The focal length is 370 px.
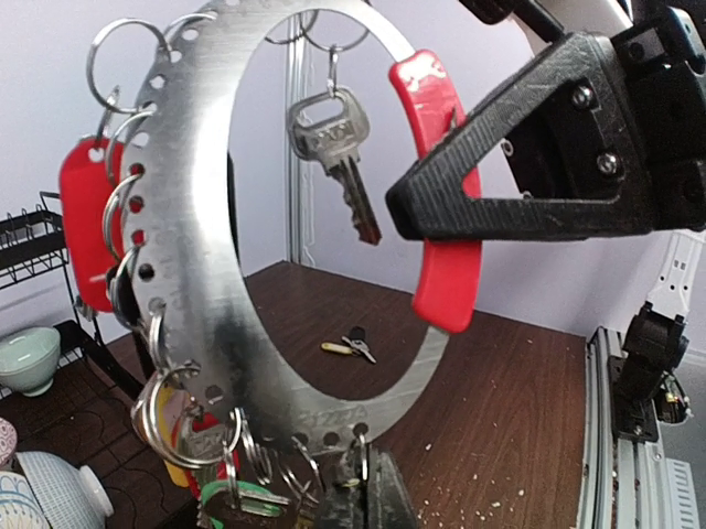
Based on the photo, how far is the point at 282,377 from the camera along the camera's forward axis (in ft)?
0.28

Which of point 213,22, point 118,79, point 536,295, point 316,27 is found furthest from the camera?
point 316,27

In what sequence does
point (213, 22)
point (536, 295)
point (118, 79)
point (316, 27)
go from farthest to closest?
point (316, 27), point (536, 295), point (118, 79), point (213, 22)

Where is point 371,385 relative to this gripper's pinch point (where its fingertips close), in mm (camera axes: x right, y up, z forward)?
(9, -94, 391)

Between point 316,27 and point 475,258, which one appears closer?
point 475,258

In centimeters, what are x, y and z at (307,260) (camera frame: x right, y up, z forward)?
(-14.5, 3.9, 94.0)

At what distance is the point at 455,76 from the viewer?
621 mm

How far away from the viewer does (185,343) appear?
0.08 metres

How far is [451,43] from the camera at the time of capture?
23.63 inches

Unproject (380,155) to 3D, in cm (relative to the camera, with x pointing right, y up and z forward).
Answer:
(3.4, 25.5, 76.1)

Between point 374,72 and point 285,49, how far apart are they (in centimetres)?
23.4

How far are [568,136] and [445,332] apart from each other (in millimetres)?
72

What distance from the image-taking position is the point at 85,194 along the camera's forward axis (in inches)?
3.28

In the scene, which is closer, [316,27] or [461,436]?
[461,436]

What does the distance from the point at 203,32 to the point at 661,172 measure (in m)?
0.13

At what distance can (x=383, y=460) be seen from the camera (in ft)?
0.27

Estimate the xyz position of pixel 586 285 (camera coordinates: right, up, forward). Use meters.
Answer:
(0.414, -0.019, 0.608)

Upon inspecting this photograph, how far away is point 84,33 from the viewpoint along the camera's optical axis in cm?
36.2

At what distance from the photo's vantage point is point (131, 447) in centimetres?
31.6

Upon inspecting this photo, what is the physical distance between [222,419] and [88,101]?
0.58 m

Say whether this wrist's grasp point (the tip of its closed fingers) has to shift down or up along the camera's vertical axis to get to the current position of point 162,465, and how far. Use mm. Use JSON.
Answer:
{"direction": "down", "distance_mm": 139}

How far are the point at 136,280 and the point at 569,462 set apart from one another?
452 millimetres

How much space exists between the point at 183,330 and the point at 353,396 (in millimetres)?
413

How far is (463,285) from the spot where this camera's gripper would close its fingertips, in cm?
5.6

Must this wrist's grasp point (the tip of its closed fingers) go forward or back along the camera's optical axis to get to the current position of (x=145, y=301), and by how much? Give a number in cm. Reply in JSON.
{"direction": "back", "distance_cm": 1.9}

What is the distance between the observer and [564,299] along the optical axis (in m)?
0.64

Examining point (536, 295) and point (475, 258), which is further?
point (536, 295)
